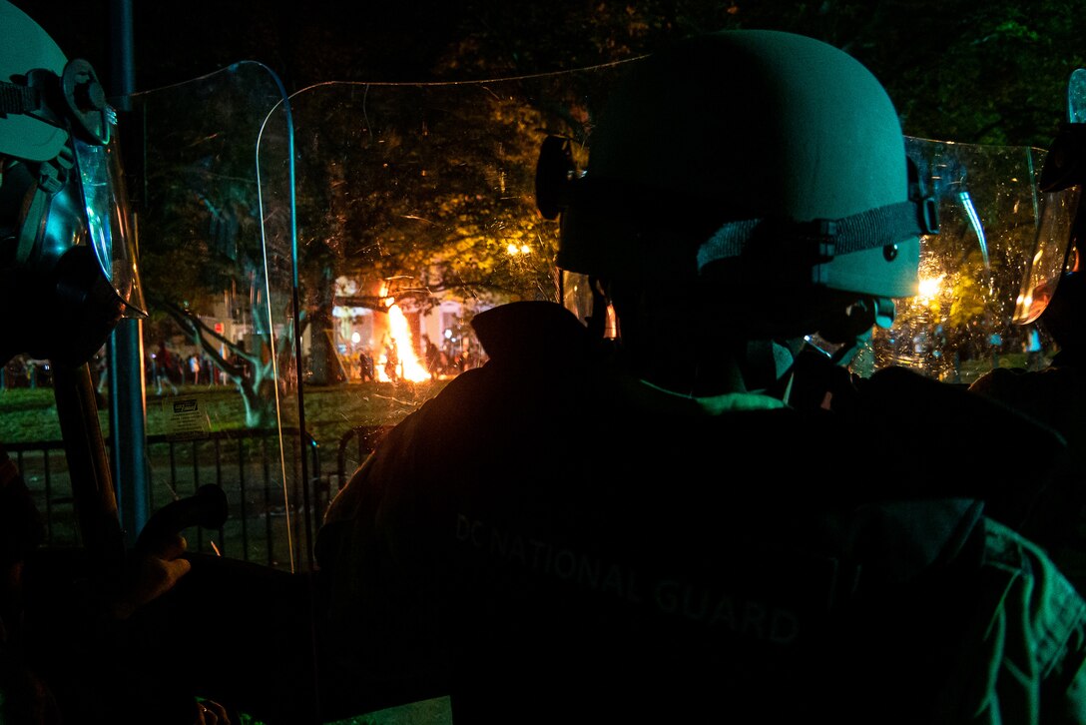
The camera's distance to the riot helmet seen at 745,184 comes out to 62.3 cm.
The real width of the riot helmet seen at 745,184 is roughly 26.8 cm.
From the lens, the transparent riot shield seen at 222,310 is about 112.6 cm away.
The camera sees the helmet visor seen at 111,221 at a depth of 92.5 cm.
